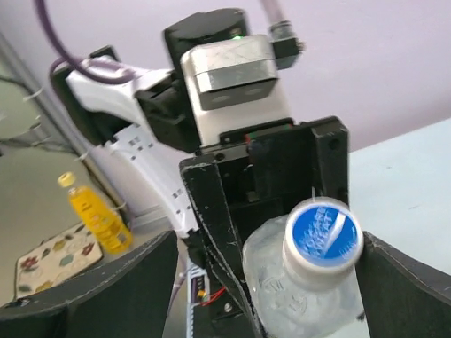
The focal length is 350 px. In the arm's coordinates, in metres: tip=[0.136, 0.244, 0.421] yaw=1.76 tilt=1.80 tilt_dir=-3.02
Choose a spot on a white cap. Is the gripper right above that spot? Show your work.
White cap: pixel (323, 241)
Spot straight below the gripper: (280, 274)
Offset right in the picture ≈ 0.024 m
Offset up in the picture ≈ -0.008 m (as if seen from straight overhead; perspective puts the point's pixel above the landing spot)
Picture right, in the arm's axes = (cos(yaw), sin(yaw)) = (cos(1.76), sin(1.76)) = (-0.188, 0.982)
Picture up, in the arm's axes = (-sin(yaw), cos(yaw)) = (-0.982, -0.188)
Move = offset right · picture right + offset up · picture up = 0.024 · (-0.188, 0.982) + (-0.008) · (-0.982, -0.188) = (0.003, 0.025) m
Target = tip + move = (0.136, 0.244) + (0.003, 0.025) = (0.139, 0.269) m
Distance to move = √(0.003² + 0.025²) = 0.025 m
Lined up (within 0.02 m)? 0.025 ≥ 0.02, so no
